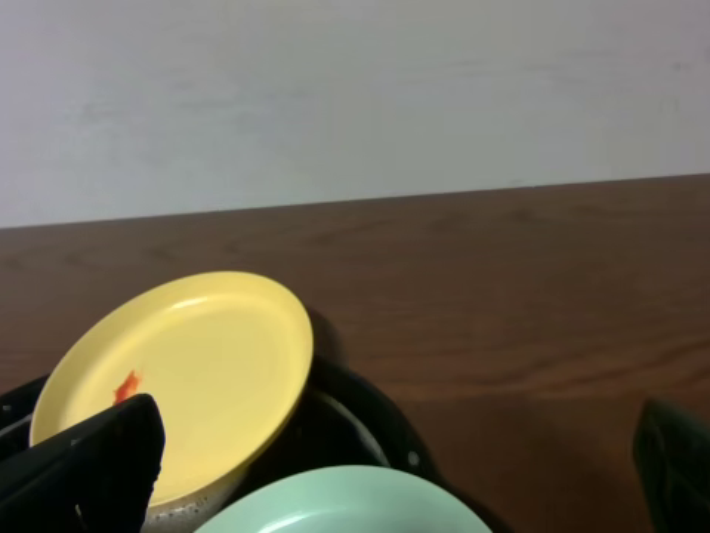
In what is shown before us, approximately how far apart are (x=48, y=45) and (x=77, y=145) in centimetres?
11.7

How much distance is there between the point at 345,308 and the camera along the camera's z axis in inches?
16.73

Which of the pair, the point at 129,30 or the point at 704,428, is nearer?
the point at 704,428

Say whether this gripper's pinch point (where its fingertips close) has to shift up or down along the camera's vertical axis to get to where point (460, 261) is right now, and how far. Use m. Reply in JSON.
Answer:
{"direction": "up", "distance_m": 0.039}

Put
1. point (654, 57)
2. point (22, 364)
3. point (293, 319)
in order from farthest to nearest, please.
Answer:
point (654, 57)
point (22, 364)
point (293, 319)

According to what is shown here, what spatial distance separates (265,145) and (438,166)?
0.711 feet

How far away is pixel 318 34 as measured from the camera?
0.532 metres

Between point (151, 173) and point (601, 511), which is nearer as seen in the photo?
point (601, 511)

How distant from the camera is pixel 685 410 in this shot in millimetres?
278

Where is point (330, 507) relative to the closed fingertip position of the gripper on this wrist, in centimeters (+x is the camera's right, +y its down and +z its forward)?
(-1.9, 8.5, 14.5)

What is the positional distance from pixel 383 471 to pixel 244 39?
0.488 meters

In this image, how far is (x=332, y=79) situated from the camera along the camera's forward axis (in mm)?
554

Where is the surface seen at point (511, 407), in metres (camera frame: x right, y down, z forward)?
(0.101, 0.091, 0.302)

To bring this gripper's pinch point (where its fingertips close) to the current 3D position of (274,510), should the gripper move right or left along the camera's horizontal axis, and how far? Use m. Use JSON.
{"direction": "left", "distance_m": 0.047}

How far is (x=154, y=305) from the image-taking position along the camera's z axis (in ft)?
1.274

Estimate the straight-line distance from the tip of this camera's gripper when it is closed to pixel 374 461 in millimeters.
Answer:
199

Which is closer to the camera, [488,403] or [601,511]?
[601,511]

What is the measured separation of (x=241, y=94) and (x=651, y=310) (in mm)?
485

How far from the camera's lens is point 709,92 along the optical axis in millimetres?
515

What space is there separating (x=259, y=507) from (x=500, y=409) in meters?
0.155

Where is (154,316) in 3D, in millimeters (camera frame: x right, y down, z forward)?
(-155, 39, 387)

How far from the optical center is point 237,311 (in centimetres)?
38.3

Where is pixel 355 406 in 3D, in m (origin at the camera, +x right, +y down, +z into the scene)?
(0.001, 0.090, 0.310)

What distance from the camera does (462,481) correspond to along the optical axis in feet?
0.862

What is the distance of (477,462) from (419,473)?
0.043 metres

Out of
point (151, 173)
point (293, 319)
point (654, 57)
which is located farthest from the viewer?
point (151, 173)

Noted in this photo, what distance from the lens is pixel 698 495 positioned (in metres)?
0.073
